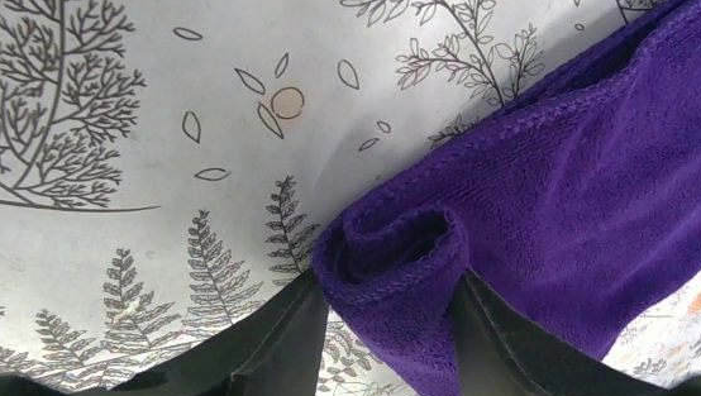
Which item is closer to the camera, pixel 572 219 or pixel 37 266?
pixel 37 266

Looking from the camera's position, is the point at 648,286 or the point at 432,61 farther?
the point at 648,286

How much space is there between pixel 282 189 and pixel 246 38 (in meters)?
0.037

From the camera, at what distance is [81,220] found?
109 mm

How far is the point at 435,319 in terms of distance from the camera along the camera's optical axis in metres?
0.145

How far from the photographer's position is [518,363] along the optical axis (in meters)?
0.078

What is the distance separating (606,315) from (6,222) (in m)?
0.205

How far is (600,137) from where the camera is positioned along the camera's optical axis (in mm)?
149

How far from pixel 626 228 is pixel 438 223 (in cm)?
8.8

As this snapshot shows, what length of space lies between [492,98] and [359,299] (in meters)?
0.061

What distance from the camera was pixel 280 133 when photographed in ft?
0.383

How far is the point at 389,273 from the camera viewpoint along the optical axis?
0.455 ft

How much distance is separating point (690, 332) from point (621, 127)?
0.321 metres

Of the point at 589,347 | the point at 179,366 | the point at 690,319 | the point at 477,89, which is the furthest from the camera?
the point at 690,319

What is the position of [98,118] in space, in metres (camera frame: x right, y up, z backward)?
(-0.043, 0.014, -0.098)

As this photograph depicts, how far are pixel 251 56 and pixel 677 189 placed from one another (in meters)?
0.158

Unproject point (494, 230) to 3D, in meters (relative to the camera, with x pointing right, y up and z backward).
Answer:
(0.041, -0.009, -0.152)

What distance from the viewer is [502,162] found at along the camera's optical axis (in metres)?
0.140

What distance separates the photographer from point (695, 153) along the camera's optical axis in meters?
0.173

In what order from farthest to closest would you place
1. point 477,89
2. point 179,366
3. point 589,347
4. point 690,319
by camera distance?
1. point 690,319
2. point 589,347
3. point 477,89
4. point 179,366

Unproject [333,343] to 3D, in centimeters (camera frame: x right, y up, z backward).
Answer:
(-0.5, -4.6, -17.4)

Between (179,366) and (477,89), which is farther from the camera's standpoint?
(477,89)

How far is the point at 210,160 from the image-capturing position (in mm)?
113
